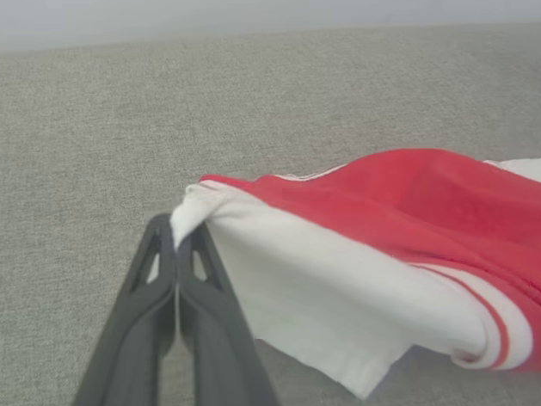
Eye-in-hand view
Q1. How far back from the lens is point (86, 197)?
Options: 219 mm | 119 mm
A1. 219 mm

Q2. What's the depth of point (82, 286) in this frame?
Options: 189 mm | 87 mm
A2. 189 mm

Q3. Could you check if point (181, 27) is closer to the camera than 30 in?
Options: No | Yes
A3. Yes

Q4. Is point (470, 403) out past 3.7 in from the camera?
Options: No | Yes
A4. Yes

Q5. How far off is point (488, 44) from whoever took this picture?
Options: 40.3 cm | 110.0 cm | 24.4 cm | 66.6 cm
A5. 40.3 cm

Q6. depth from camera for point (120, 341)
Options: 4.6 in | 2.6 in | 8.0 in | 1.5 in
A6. 2.6 in

